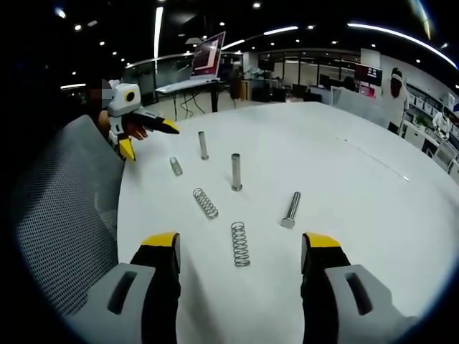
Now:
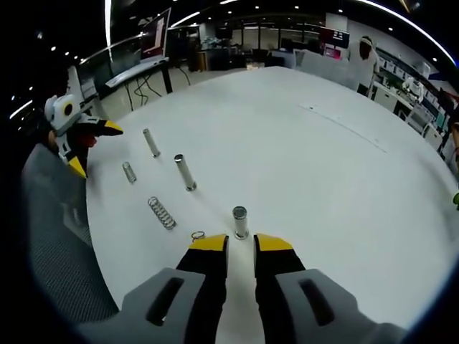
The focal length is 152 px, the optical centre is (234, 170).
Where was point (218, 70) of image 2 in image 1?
[259, 101]
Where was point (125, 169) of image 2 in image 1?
[172, 163]
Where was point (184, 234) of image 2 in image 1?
[225, 223]
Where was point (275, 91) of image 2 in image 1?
[314, 123]
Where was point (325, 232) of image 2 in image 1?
[353, 240]
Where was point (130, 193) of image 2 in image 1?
[174, 184]
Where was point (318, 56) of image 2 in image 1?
[354, 94]
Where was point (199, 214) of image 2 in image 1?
[242, 210]
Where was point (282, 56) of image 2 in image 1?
[320, 93]
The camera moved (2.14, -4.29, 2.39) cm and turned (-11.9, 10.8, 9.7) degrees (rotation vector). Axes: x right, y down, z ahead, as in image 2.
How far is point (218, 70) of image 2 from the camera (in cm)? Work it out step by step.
In image 1: (259, 101)
Lens distortion: too large to triangulate
Estimated depth ≈ 360.1 cm
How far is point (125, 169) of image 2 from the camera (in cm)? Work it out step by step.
In image 1: (172, 163)
Lens distortion: too large to triangulate
Estimated depth ≈ 24.1 cm
